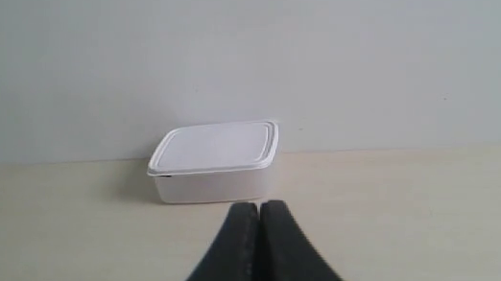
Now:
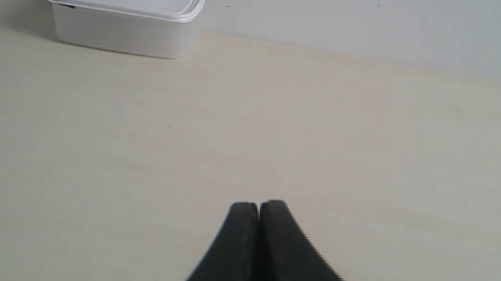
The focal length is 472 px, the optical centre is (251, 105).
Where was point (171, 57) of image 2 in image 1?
[260, 196]
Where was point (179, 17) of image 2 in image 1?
[259, 164]
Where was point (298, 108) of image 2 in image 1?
[390, 232]
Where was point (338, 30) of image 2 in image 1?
[411, 129]
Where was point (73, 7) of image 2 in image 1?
[169, 176]
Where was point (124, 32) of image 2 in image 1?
[215, 185]
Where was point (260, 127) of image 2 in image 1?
[358, 264]
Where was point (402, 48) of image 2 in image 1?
[481, 132]
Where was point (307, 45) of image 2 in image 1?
[384, 148]
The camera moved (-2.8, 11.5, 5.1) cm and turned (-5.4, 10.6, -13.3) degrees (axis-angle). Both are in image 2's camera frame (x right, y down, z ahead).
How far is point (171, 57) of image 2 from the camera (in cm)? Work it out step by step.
In image 1: (260, 196)
Lens distortion: small
Without the rotation = (260, 196) rotated by (5.4, -10.6, 13.3) degrees = (157, 141)
Disparity in y = 141 − 57 = 84 px
Pixels from centre = 141 − 105 = 36 px
Depth = (focal length × move down − pixels from centre × move ahead) / disparity = (472 × 11.5 − 36 × 5.1) / 84 = (5428 − 183.6) / 84 = 5244.4 / 84 = 62.4 cm
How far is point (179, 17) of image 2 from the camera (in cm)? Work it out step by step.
In image 1: (259, 164)
Lens distortion: small
Without the rotation = (259, 164) rotated by (5.4, -10.6, 13.3) degrees = (163, 110)
Disparity in y = 110 − 17 = 93 px
Pixels from centre = 110 − 105 = 5 px
Depth = (focal length × move down − pixels from centre × move ahead) / disparity = (472 × 11.5 − 5 × 5.1) / 93 = (5428 − 25.5) / 93 = 5402.5 / 93 = 58.1 cm
